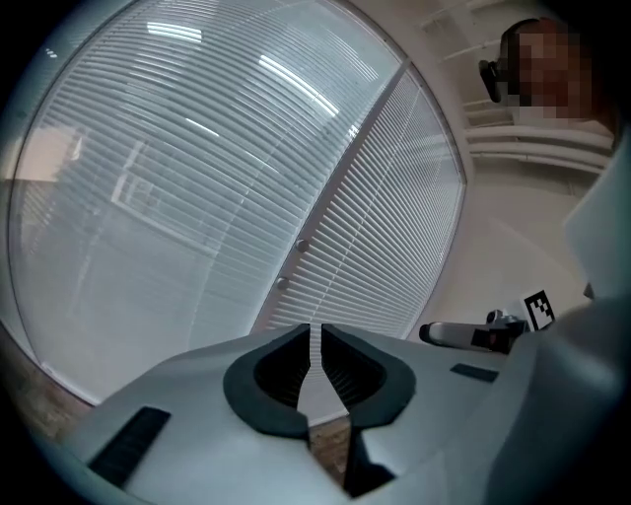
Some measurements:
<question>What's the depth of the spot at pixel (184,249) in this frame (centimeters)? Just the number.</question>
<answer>26.2</answer>
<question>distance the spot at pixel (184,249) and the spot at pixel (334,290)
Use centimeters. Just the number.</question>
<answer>43.5</answer>
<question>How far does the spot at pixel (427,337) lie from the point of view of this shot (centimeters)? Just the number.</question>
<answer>13.6</answer>
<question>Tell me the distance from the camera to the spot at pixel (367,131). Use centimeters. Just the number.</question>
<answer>39.1</answer>
